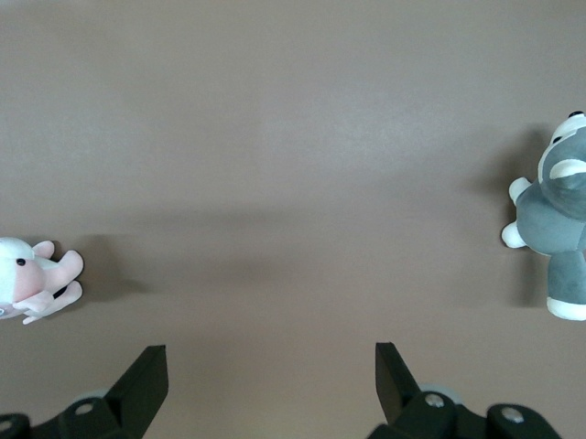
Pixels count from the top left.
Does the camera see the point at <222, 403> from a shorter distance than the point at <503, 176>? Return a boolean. false
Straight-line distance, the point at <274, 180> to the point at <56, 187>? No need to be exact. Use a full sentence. The vector from the point at <274, 180> to the point at <56, 187> has a length of 15 inches.
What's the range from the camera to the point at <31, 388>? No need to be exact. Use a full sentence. The point at <31, 388> is at a depth of 26 inches.
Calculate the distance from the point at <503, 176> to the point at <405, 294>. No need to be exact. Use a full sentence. A string stretched from the point at <503, 176> to the point at <405, 294> would measure 10 inches.
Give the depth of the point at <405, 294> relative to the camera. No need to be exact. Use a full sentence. Relative to the camera, the point at <405, 294> sits at a depth of 23 inches.
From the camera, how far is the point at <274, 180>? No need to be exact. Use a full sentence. The range from the camera to the point at <274, 180> is 23 inches.
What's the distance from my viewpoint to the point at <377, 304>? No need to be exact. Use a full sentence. The point at <377, 304> is at a depth of 24 inches.
